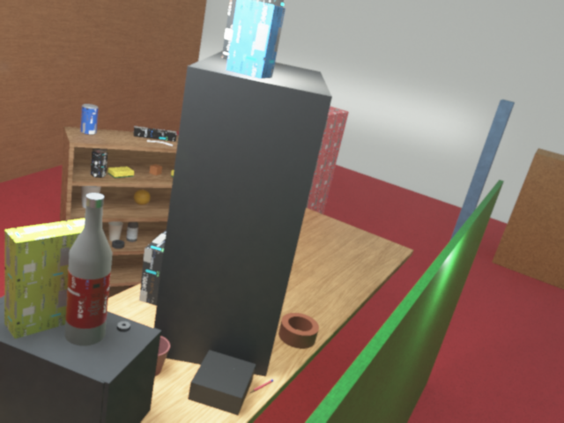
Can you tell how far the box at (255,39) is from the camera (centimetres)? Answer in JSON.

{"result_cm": 108.3}

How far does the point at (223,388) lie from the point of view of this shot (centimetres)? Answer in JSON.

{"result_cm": 118.9}

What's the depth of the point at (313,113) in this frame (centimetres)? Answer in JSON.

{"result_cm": 108.5}

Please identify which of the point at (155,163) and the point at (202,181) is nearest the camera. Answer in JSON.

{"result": "point at (202,181)"}

